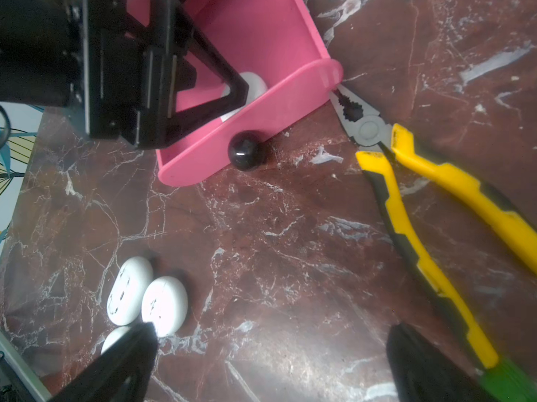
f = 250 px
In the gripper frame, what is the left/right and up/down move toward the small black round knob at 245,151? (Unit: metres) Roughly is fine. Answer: left by 0.02, then up by 0.03
